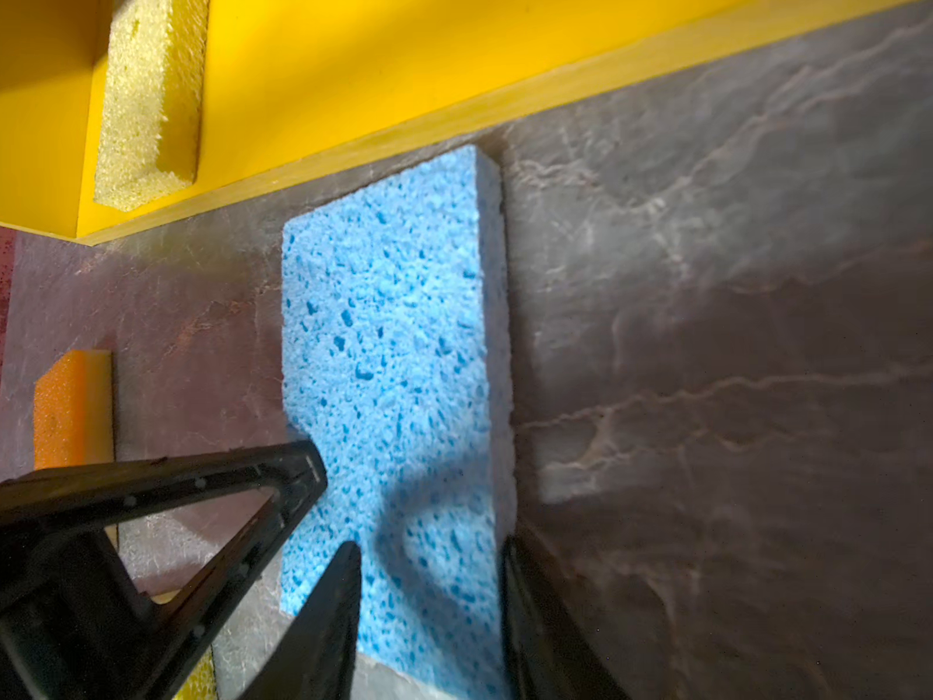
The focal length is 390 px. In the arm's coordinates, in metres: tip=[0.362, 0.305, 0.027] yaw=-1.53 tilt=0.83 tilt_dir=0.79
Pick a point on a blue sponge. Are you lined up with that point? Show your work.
Blue sponge: at (398, 395)
Spot straight below the gripper: (427, 565)
Gap right in the image: about -0.008 m
Gap up in the image: about 0.038 m
Image right, in the arm's axes = (cos(yaw), sin(yaw)) = (cos(-1.53), sin(-1.53)) = (0.041, -0.999)
Image up, in the arm's axes = (-sin(yaw), cos(yaw)) = (0.999, 0.041)
Move = gap right * image right + gap up * image up = -0.008 * (0.041, -0.999) + 0.038 * (0.999, 0.041) = (0.038, 0.010) m
New position = tip + move = (0.362, 0.305) + (0.038, 0.010) = (0.400, 0.315) m
Length of the move = sqrt(0.038^2 + 0.010^2) = 0.039 m
Lined up (within 0.02 m)? 0.039 >= 0.02, so no
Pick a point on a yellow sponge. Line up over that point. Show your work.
Yellow sponge: at (157, 32)
Spot straight below the gripper: (427, 565)
Gap right in the image: about -0.133 m
Gap up in the image: about 0.185 m
Image right, in the arm's axes = (cos(yaw), sin(yaw)) = (cos(-1.53), sin(-1.53)) = (0.041, -0.999)
Image up, in the arm's axes = (-sin(yaw), cos(yaw)) = (0.999, 0.041)
Move = gap right * image right + gap up * image up = -0.133 * (0.041, -0.999) + 0.185 * (0.999, 0.041) = (0.179, 0.140) m
New position = tip + move = (0.362, 0.305) + (0.179, 0.140) = (0.541, 0.445) m
Length of the move = sqrt(0.179^2 + 0.140^2) = 0.227 m
Already lined up (within 0.02 m)? 0.227 >= 0.02, so no
